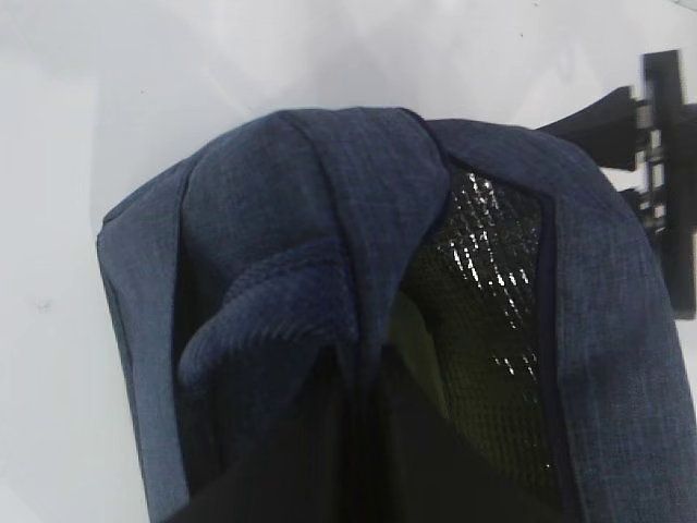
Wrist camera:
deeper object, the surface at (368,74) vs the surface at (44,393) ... the surface at (368,74)
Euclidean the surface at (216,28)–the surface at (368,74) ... 97 mm
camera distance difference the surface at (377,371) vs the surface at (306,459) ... 26 mm
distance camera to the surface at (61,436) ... 249 mm
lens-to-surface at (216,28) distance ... 305 mm
